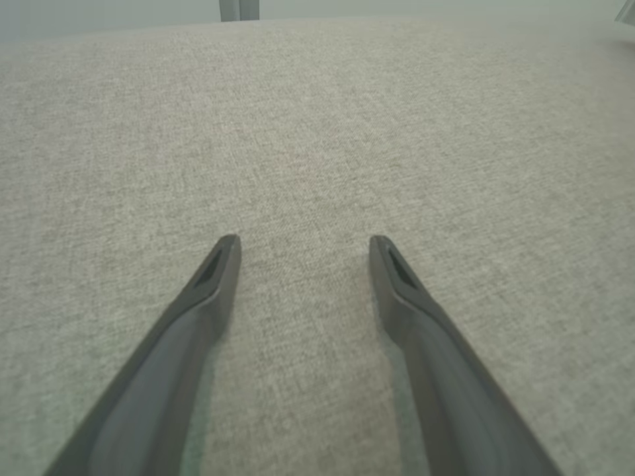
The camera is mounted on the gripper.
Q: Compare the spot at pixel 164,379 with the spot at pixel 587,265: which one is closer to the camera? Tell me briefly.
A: the spot at pixel 164,379
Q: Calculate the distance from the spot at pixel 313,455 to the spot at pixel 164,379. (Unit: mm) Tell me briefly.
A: About 39 millimeters.
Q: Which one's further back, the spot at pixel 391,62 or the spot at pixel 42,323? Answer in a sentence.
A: The spot at pixel 391,62 is further away.
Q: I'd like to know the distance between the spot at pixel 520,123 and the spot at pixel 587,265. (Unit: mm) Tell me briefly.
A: approx 86 millimeters
